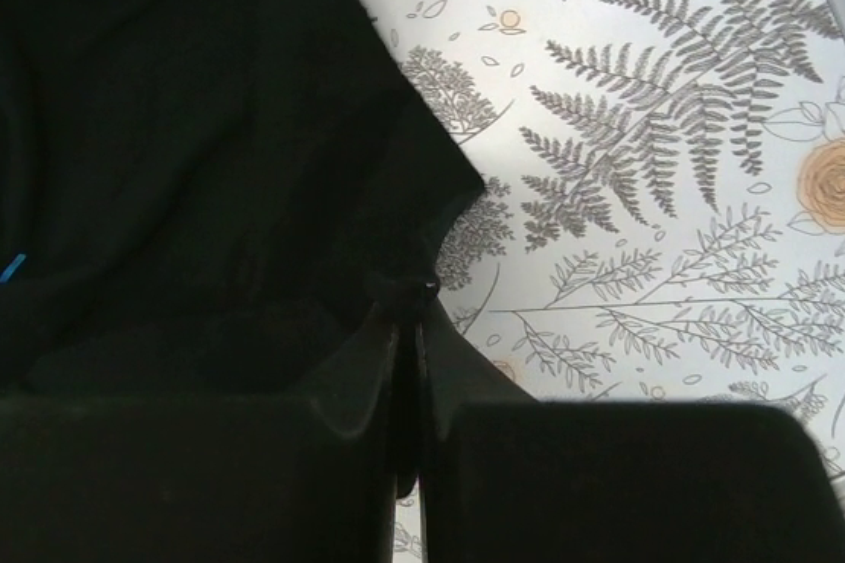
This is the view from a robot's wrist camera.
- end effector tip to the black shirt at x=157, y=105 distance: 17.1 centimetres
